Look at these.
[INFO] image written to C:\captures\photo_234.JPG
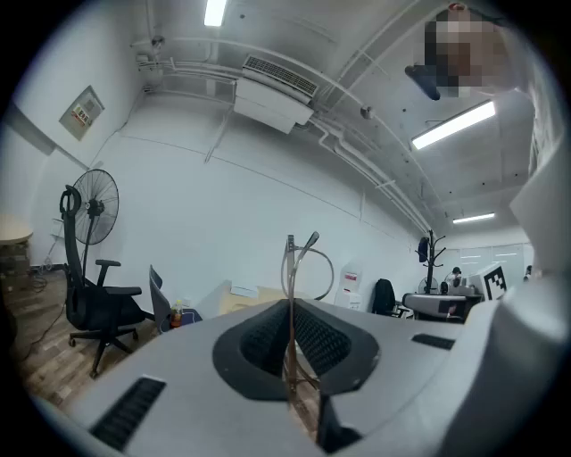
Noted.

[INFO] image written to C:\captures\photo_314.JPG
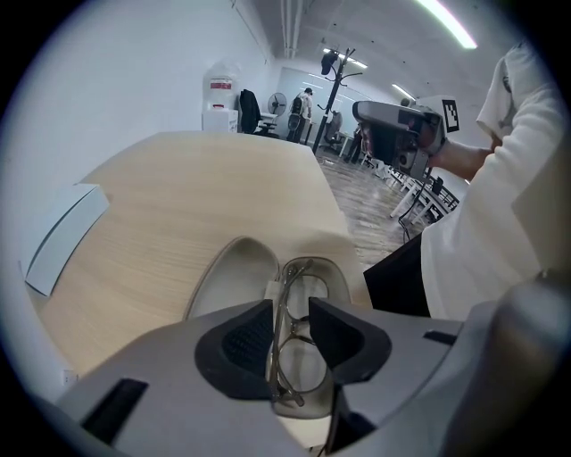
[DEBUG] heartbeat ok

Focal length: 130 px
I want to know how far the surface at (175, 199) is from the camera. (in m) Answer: Approx. 0.23 metres
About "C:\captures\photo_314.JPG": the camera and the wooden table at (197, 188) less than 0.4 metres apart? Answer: Yes
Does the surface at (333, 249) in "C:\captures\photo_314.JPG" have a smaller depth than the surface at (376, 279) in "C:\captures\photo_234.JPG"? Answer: Yes
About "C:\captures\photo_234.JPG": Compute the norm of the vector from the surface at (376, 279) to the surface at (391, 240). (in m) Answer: Approx. 1.04 metres
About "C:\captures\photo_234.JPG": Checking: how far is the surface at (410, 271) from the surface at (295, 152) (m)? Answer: Approx. 4.21 metres
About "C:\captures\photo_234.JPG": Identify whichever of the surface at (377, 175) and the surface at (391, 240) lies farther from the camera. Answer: The surface at (391, 240)
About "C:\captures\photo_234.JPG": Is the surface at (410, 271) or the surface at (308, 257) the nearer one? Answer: The surface at (308, 257)
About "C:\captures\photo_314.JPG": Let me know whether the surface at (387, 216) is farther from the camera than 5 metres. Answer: No
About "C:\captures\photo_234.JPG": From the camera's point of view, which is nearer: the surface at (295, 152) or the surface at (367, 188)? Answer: The surface at (295, 152)
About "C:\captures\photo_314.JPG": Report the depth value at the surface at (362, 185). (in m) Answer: Approx. 2.48 metres
